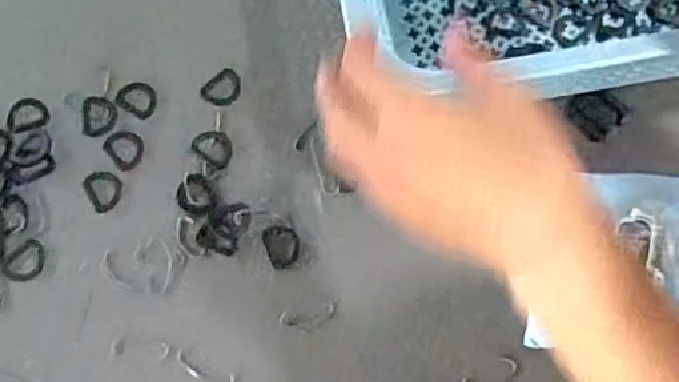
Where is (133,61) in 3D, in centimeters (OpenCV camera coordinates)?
(-15.0, -9.4, 55.8)

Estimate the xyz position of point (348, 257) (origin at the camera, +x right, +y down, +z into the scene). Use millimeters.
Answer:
(6, 45, 510)

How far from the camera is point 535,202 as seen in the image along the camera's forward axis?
0.285 m

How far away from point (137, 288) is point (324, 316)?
123mm

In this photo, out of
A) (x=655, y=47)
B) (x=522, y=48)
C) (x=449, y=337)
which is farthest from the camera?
(x=522, y=48)

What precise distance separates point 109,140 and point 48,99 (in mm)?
58

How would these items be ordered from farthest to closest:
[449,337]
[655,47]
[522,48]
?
[522,48] → [449,337] → [655,47]

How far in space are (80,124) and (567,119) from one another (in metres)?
0.343

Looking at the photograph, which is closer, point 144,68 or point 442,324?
point 442,324

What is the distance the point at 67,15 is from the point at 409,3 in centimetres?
25.6

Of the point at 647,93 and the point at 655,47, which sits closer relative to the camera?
the point at 655,47

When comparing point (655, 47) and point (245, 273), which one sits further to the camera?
point (245, 273)

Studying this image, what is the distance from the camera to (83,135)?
0.540m

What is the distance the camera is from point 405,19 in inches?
22.06

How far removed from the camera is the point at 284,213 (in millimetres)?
518

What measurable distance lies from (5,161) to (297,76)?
212 mm

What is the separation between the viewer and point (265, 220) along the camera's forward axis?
20.33 inches

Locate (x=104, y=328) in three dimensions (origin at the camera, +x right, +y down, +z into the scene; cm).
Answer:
(-15.1, 8.8, 49.4)

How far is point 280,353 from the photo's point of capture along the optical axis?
486 millimetres

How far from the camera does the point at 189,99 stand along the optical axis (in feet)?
1.792

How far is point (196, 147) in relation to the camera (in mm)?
530

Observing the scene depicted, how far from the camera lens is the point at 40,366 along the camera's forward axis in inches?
19.39

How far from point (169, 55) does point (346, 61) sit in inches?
10.30
